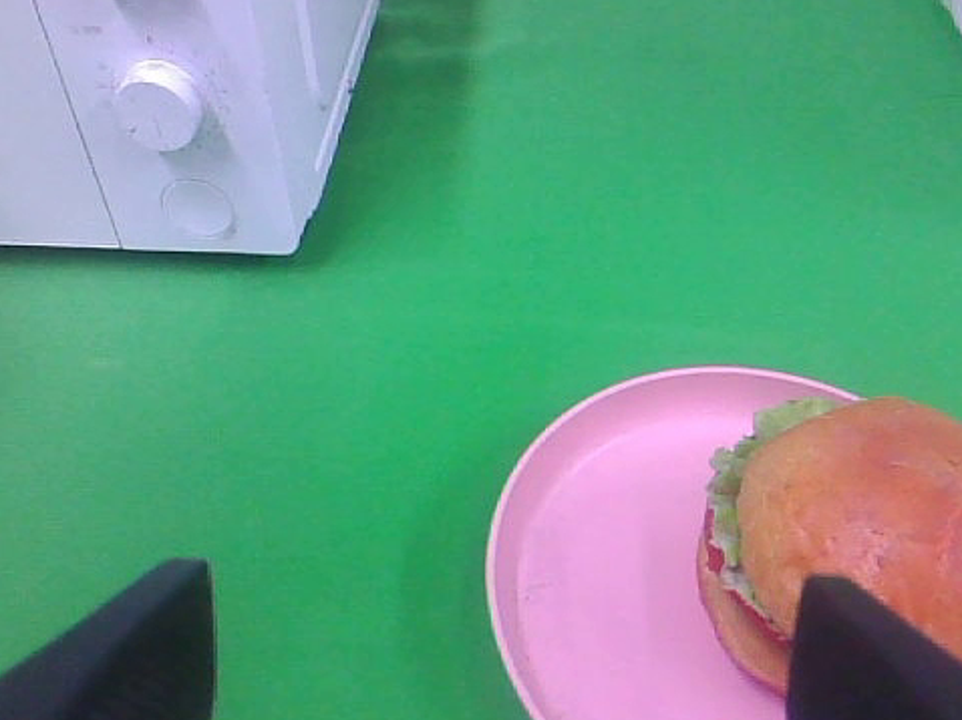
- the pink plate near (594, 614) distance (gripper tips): 27.7 cm
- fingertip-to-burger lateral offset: 11.9 cm right
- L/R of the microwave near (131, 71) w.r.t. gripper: left
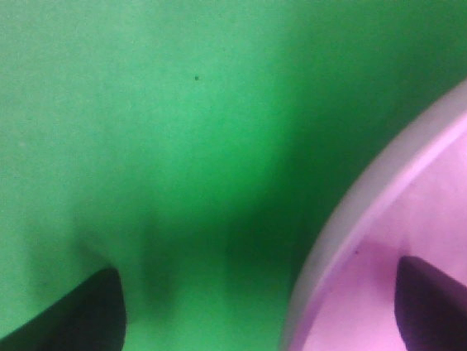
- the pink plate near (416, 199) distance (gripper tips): 5.3 cm
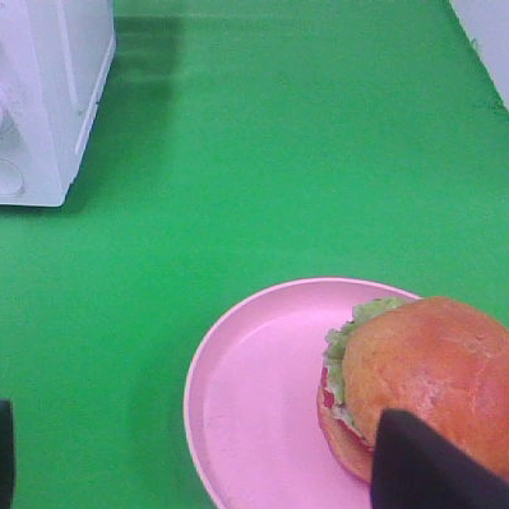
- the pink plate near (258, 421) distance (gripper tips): 28.2 cm
